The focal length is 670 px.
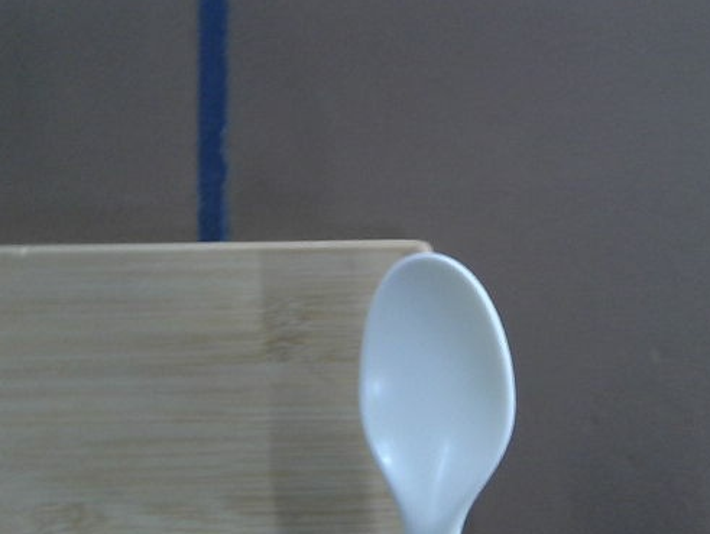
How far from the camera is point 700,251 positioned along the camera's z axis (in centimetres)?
21.0

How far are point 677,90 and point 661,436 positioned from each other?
4.34 inches

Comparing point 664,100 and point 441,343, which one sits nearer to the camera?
point 441,343

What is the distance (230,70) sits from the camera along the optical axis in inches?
8.54

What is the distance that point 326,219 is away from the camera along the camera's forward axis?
21.3cm

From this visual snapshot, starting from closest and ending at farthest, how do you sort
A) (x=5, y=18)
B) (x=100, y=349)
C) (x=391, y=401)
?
(x=391, y=401) < (x=100, y=349) < (x=5, y=18)

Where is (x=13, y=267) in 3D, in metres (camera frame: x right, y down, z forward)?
(-0.100, 0.000, 0.201)

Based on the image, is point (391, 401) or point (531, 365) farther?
point (531, 365)

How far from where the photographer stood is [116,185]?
0.216 meters

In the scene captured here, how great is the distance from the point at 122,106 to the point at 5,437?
0.106 metres

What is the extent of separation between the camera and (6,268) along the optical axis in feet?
0.658

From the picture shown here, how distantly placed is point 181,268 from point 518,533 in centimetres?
13.1

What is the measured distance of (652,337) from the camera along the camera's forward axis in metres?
0.209

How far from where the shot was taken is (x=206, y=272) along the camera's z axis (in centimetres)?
19.8

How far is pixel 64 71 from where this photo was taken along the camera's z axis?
0.219m

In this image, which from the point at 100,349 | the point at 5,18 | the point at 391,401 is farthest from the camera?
the point at 5,18

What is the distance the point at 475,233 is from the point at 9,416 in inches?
5.84

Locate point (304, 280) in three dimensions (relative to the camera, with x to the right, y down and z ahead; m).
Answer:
(-0.015, 0.004, 0.197)

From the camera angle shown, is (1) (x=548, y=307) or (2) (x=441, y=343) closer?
(2) (x=441, y=343)

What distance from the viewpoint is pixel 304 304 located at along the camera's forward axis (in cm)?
19.6

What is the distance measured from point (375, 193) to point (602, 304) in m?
0.080

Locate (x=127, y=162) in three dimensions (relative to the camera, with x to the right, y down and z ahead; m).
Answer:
(-0.072, -0.033, 0.216)

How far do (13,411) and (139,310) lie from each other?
0.046m
